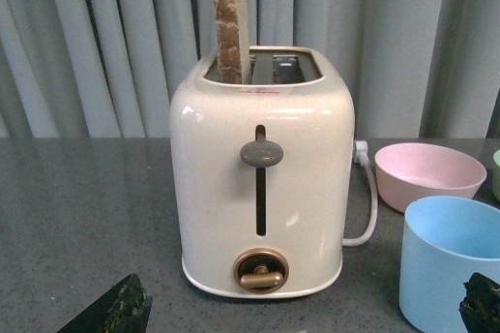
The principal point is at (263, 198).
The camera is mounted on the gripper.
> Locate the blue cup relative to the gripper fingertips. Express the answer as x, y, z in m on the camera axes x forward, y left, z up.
(0.194, -0.139, -0.008)
